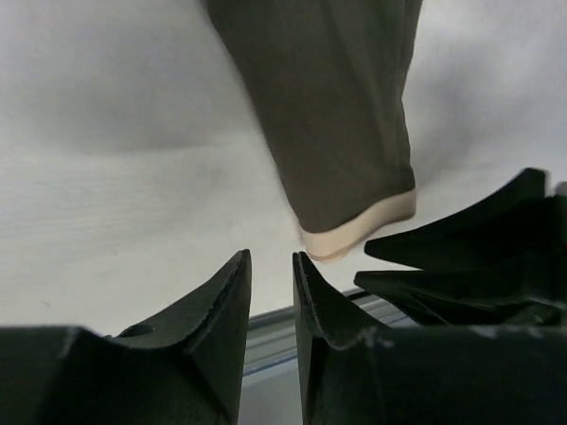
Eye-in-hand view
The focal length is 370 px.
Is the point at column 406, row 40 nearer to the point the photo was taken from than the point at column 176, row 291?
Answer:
Yes
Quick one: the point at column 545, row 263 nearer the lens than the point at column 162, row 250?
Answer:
Yes
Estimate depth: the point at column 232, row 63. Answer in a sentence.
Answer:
From the lens, the point at column 232, row 63 is about 164 mm away.
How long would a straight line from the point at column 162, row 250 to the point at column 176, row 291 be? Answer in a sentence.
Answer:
A straight line from the point at column 162, row 250 to the point at column 176, row 291 would be 42 mm long.
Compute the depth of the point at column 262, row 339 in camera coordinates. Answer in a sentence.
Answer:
The z-distance from the camera to the point at column 262, row 339 is 347 mm.
